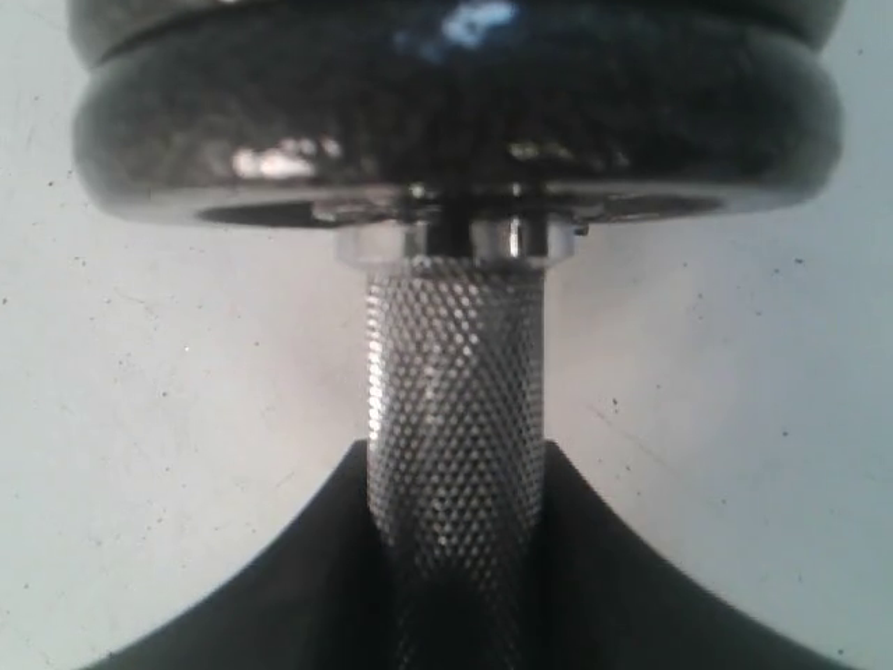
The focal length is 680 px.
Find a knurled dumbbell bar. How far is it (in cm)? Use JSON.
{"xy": [454, 392], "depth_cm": 8.3}
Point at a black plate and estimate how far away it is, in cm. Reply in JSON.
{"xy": [454, 117], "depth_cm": 5.9}
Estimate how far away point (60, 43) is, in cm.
16.8
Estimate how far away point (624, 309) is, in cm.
14.4
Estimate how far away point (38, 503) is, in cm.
16.6
